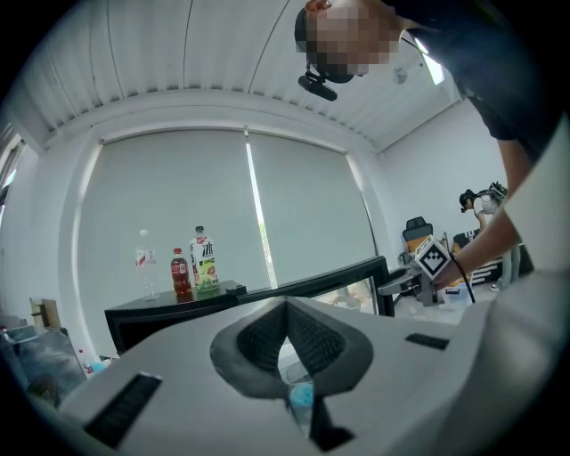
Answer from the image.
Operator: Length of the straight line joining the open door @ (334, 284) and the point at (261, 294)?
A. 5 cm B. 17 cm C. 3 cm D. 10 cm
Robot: B
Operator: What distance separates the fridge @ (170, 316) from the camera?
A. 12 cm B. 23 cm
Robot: B
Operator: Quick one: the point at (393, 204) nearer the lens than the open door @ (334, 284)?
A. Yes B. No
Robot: B
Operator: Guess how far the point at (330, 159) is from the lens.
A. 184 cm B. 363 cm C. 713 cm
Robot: A
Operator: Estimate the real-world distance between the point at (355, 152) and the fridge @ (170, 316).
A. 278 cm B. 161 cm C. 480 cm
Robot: A
